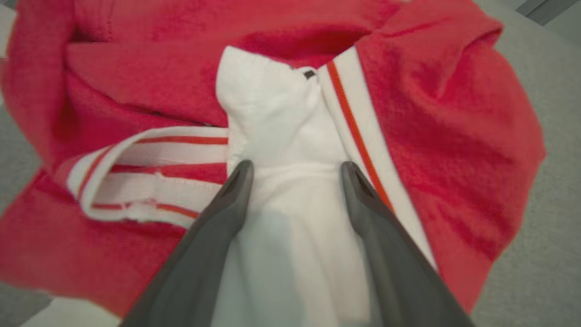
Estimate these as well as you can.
What's the straight distance from the surface at x=181, y=303 over to the surface at x=532, y=253? In inches, please. Digits only. -> 6.6
Estimate, in the real 3D scene, the distance from the surface at x=443, y=312 to the surface at x=176, y=311. In inches, please. Digits only. -> 2.5
Going by depth from the camera, is the surface at x=532, y=253 the nearer one relative to the surface at x=443, y=312? Write 1 for yes and 0 for no. -> 0
The surface at x=526, y=267 or the surface at x=176, y=311, farther from camera? -> surface at x=526, y=267
When you look at this photo, can you tell me which of the two, the surface at x=517, y=257 or the surface at x=181, y=303, is positioned farther away from the camera that took it? -> surface at x=517, y=257
